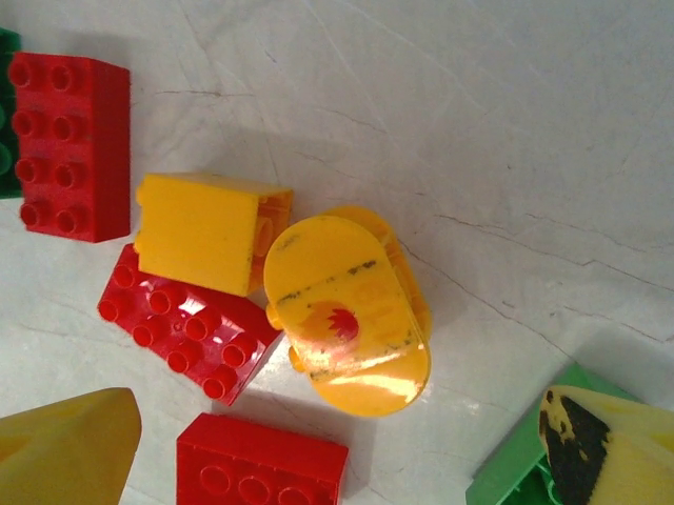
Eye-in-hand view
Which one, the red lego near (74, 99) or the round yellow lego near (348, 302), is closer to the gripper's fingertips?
the round yellow lego
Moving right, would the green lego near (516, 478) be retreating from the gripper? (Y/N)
Y
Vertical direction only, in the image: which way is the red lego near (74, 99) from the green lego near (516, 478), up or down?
up
